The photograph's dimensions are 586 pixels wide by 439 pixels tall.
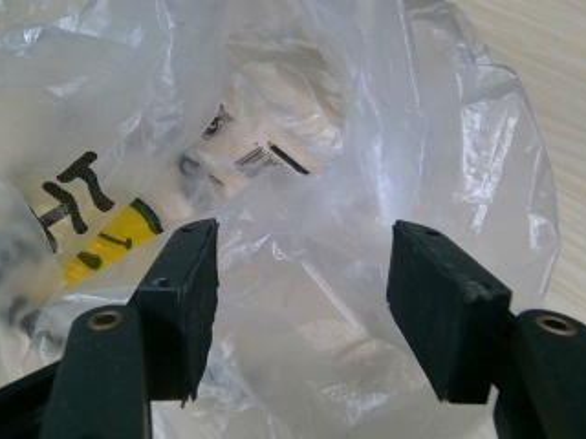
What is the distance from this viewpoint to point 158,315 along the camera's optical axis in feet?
0.21

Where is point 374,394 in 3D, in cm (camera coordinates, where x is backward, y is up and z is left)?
(-12.8, -5.6, -2.6)

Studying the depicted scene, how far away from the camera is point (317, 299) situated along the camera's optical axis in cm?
16.4

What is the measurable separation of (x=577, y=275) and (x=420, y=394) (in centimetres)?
11.5

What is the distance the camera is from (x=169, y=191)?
0.21 meters

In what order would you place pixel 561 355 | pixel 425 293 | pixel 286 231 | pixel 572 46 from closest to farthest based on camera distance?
1. pixel 561 355
2. pixel 425 293
3. pixel 286 231
4. pixel 572 46

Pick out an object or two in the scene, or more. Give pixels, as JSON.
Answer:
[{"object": "crumpled clear plastic bag", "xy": [262, 165]}]

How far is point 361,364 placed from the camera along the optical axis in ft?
0.46

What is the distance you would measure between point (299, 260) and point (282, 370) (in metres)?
0.05

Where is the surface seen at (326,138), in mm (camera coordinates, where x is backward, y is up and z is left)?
(-220, 45, -18)

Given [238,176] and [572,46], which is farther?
[572,46]

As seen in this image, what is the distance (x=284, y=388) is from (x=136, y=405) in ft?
0.31

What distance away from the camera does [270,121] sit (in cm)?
23.5

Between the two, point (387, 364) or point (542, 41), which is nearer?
point (387, 364)

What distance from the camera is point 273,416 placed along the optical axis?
12.7 cm

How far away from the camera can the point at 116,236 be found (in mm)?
193

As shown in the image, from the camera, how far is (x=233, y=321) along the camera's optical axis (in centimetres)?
15.6

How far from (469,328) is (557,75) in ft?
0.88
